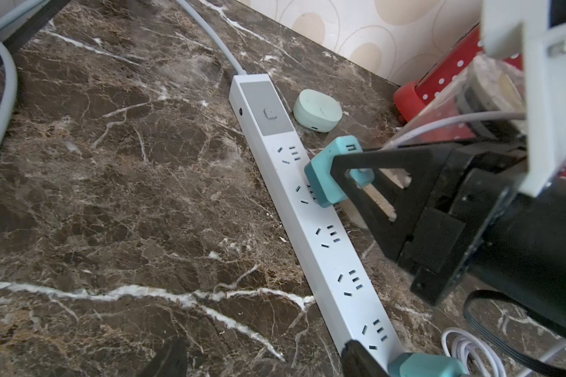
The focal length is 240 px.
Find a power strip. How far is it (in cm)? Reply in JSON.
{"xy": [350, 306], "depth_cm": 20.3}
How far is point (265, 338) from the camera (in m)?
0.20
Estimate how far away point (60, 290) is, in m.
0.17
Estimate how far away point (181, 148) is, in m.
0.24
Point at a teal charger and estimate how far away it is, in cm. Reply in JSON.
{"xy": [326, 188], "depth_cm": 20.0}
